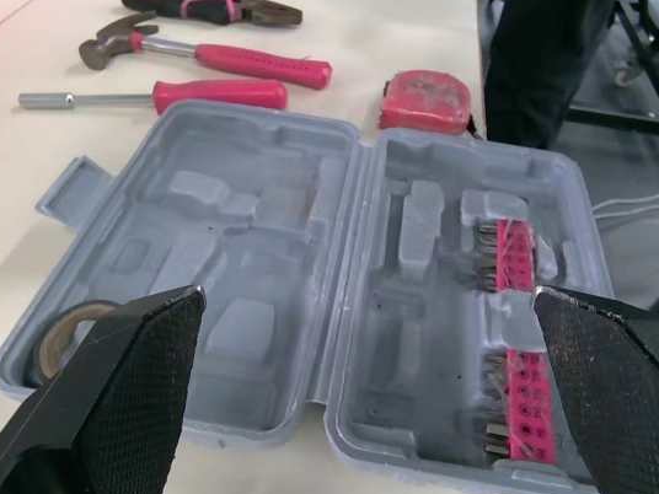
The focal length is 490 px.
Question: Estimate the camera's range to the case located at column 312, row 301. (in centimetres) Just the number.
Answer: 22.1

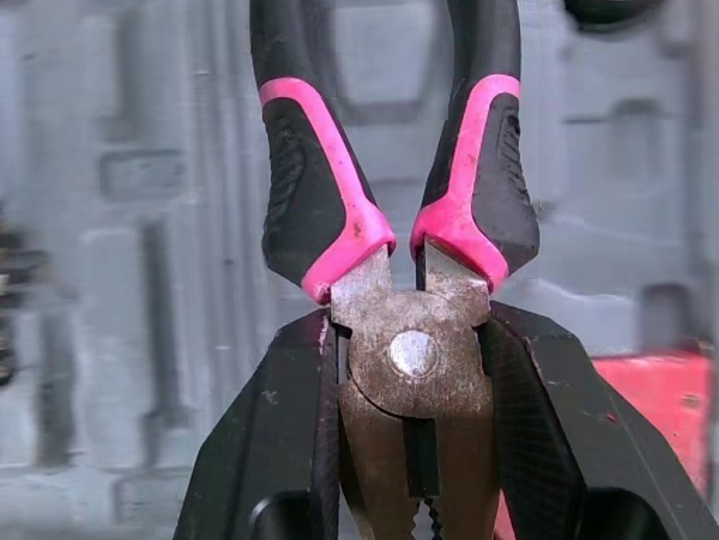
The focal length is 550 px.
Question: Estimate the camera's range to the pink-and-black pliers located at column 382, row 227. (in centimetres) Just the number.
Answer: 8.7

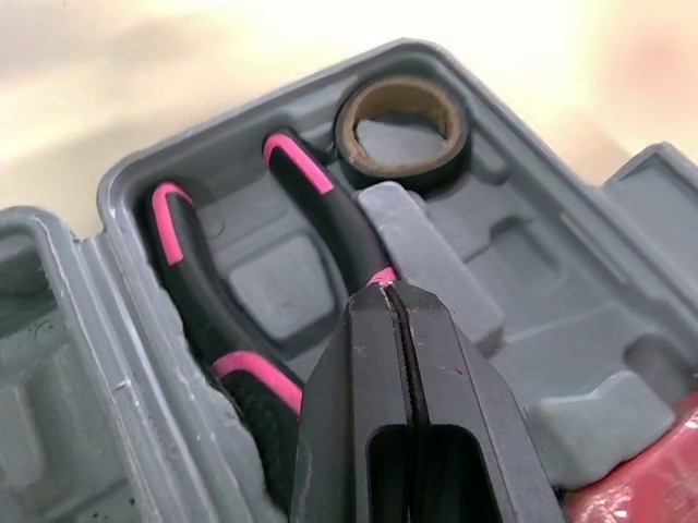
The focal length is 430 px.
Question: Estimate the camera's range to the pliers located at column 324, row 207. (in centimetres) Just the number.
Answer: 11.6

